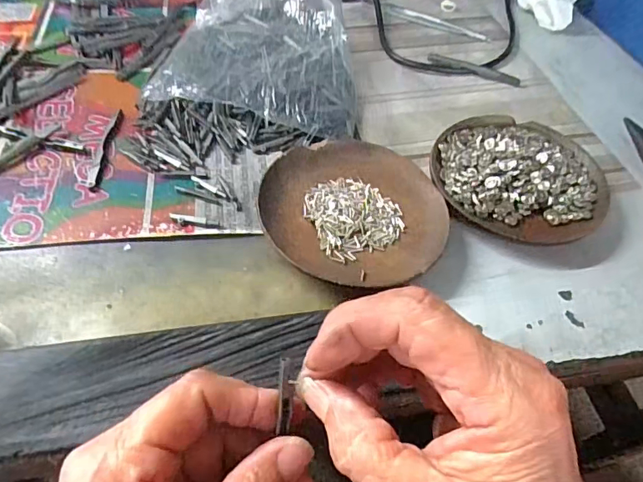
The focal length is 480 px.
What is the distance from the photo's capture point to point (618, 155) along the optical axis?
370 mm

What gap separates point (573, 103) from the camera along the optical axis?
0.404m

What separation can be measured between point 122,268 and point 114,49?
222 millimetres

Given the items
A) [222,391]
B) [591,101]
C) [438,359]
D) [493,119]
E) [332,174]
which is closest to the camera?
[438,359]

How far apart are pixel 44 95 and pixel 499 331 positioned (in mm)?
359

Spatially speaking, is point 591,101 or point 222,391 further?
point 591,101

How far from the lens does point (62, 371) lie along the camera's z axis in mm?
226

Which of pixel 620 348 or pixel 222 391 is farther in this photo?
pixel 620 348

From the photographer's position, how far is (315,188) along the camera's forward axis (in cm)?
30.8

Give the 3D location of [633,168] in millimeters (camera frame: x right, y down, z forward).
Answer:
(229, -53, 361)

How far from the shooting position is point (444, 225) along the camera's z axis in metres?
0.294

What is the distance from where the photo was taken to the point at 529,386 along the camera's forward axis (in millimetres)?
132

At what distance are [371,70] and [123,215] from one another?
24.3 centimetres

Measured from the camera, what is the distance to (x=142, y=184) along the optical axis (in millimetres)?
312

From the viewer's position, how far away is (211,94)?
34.9 cm

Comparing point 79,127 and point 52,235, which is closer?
point 52,235

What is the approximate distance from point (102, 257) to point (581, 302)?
0.282 metres

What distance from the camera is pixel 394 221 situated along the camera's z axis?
300 mm

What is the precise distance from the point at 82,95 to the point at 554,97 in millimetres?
382

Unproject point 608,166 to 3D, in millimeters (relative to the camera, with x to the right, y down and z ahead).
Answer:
(213, -55, 365)

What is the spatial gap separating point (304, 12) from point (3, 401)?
344 mm

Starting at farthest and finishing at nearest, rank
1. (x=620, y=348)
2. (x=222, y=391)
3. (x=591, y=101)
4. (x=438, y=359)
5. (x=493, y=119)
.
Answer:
(x=591, y=101), (x=493, y=119), (x=620, y=348), (x=222, y=391), (x=438, y=359)

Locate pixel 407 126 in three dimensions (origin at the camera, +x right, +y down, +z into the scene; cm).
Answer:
(6.6, -8.9, 37.5)
